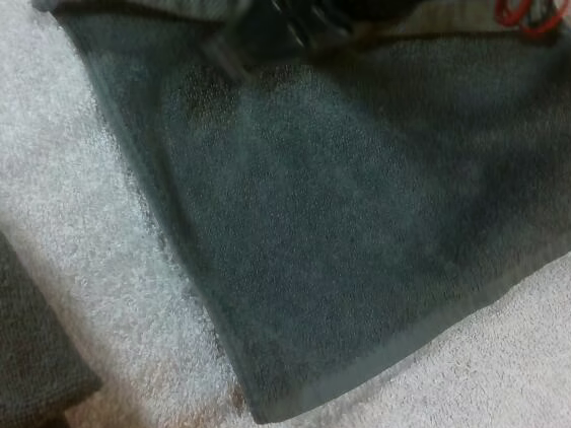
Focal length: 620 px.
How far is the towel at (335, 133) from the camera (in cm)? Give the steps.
Physical span ≈ 23.1 cm
Opposite edges: (159, 222), (525, 39)
Apparent span = √((525 − 159)² + (222 − 39)²) = 409 px
Distance from the camera = focal length × physical span / apparent span = 620 × 23.1 / 409 = 35.0 cm
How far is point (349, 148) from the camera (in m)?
0.332
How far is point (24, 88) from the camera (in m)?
0.302
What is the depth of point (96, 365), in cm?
29.2
